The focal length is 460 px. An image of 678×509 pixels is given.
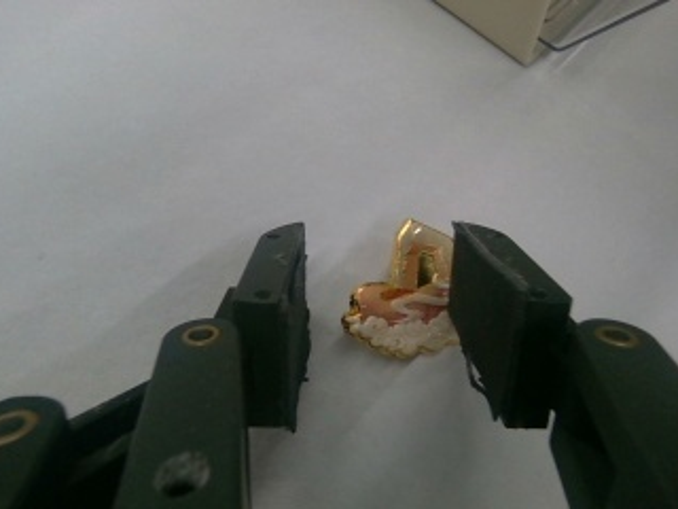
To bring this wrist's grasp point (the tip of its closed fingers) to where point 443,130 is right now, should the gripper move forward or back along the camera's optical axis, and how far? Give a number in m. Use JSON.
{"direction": "forward", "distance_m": 0.035}

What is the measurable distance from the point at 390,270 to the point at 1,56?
13.0 centimetres

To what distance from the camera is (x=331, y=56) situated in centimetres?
15.3

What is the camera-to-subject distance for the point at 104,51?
139 mm

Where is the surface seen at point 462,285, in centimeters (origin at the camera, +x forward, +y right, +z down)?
(9.3, 2.5, 0.6)

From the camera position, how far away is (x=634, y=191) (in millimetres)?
148

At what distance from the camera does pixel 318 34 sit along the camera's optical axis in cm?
15.6

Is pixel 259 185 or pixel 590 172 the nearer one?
pixel 259 185

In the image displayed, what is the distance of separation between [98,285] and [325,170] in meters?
0.067

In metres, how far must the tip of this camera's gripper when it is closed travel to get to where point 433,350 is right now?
0.027

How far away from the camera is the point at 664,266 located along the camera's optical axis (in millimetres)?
137

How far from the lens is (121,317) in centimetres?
10.6

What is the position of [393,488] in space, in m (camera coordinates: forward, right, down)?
(0.100, 0.012, 0.051)

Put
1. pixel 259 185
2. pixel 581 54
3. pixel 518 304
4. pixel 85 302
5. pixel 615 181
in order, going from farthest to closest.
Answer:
pixel 581 54 > pixel 615 181 > pixel 259 185 > pixel 85 302 > pixel 518 304

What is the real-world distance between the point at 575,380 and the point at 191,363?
5.4 cm

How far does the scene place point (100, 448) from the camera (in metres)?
0.062

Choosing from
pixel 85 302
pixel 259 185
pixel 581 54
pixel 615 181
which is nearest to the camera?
pixel 85 302

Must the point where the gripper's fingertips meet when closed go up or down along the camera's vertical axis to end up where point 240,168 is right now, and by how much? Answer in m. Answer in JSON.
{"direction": "up", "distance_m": 0.026}

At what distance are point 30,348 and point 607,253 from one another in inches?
6.03

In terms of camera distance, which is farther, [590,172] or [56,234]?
[590,172]

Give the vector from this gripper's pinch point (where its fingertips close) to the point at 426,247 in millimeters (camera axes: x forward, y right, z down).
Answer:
(-2, 13, -4)

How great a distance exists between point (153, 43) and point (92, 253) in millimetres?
74

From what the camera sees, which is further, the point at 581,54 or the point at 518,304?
the point at 581,54

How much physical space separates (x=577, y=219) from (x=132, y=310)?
5.02 inches

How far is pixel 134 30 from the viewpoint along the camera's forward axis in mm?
145

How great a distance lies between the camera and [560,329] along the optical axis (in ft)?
0.230

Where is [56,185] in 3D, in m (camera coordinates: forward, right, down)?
(0.118, -0.074, -0.018)
